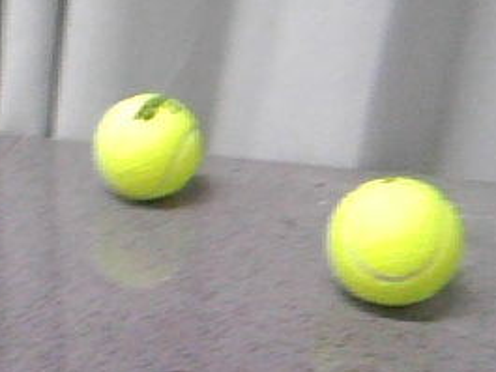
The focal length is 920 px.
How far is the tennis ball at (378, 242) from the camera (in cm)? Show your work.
Real span ≈ 6.7 cm
Edge pixels: (326, 242), (463, 242)
Span in pixels = 463 - 326 = 137 px
Depth = focal length * real span / span in pixels = 920 * 6.7 / 137 = 45.0 cm
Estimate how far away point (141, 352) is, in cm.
42.9
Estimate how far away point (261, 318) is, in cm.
46.5
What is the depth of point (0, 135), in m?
0.69
